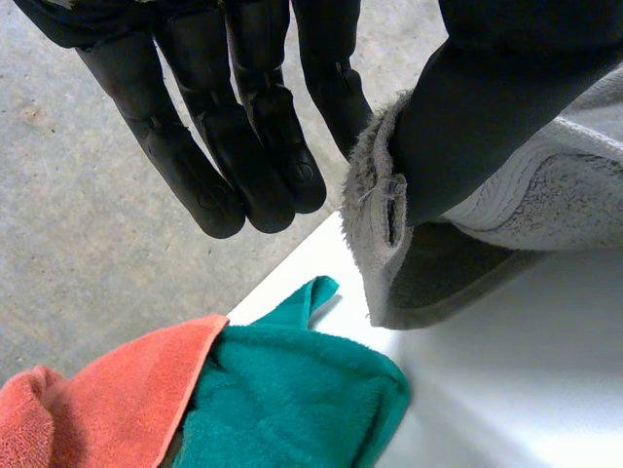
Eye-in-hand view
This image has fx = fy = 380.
[INFO] the spot at pixel column 582, row 289 observed depth (inches): 9.9
[INFO] camera proximity the spot at pixel column 348, row 311 vs the spot at pixel column 481, row 289: spot at pixel column 481, row 289
[INFO] the spot at pixel column 227, row 408 camera depth (inches): 11.6
[INFO] the spot at pixel column 112, row 137 range from camera (inches): 21.7
[INFO] the spot at pixel column 38, row 385 camera distance (inches): 12.4
[INFO] spatial distance the spot at pixel column 519, row 378 to the spot at pixel column 38, row 385 (inches): 14.4
[INFO] the spot at pixel column 519, row 378 depth estimate (inches): 9.4
